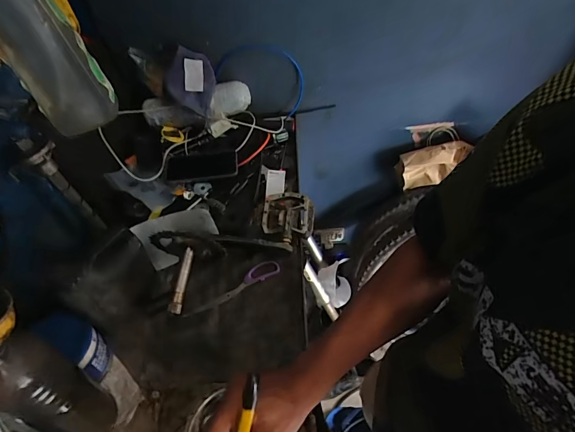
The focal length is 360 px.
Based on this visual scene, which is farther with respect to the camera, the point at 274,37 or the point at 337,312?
the point at 337,312

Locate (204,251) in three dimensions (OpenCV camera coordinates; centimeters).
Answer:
(-15.7, 6.7, 68.5)

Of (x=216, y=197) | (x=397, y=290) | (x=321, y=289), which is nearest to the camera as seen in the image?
(x=397, y=290)

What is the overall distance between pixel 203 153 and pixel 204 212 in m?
0.199

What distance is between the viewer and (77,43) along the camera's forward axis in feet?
0.968

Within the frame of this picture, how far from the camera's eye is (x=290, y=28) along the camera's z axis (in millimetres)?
995

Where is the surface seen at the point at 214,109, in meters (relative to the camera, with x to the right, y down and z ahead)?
(-0.169, -0.248, 0.846)

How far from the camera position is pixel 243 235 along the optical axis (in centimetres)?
70.9

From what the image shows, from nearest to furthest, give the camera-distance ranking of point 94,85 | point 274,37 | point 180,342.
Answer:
point 94,85, point 180,342, point 274,37

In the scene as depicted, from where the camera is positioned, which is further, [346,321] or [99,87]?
[346,321]

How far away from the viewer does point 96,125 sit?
0.329 meters

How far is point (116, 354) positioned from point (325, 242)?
2.967 feet

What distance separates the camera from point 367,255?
3.802 ft

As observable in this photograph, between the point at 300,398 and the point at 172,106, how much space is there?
684 mm

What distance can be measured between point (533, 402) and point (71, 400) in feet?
1.598

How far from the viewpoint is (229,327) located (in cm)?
62.6

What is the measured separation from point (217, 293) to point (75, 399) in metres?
0.267

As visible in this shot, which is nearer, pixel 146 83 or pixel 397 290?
pixel 397 290

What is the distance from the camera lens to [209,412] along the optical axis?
0.536 m

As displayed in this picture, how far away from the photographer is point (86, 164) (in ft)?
2.309

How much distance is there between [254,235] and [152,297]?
8.47 inches

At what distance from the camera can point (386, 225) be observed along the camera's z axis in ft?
3.672

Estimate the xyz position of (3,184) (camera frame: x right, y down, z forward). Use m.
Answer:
(-0.400, -0.045, 0.514)
